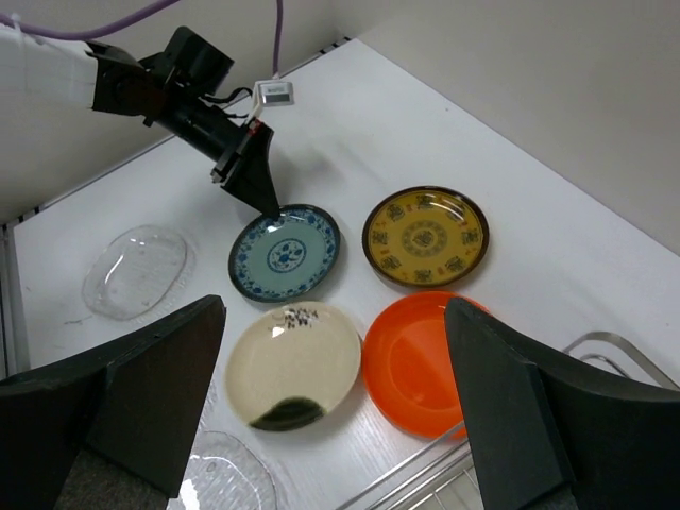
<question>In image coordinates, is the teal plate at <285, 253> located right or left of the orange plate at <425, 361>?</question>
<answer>Left.</answer>
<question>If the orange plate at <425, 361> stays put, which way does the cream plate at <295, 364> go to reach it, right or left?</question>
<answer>Right.</answer>
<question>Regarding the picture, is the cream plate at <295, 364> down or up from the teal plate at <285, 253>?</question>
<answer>Down.</answer>
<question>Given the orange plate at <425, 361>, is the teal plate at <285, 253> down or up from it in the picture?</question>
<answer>Up.</answer>
